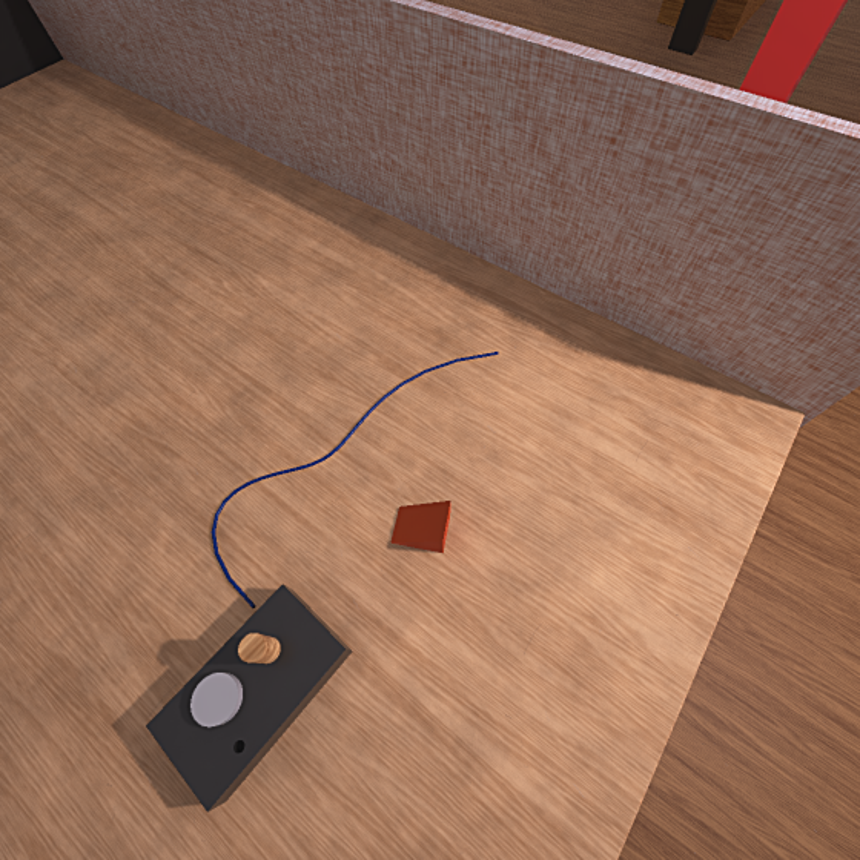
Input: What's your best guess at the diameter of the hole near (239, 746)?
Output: About 0.9 cm
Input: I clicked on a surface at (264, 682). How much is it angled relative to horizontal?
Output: About 0 degrees
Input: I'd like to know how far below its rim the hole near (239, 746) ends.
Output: About 1.0 cm
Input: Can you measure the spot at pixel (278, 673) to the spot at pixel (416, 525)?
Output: About 18.2 cm
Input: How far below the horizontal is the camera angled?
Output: About 61 degrees
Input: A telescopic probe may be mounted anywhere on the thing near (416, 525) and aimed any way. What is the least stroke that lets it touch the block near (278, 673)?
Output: About 10.1 cm
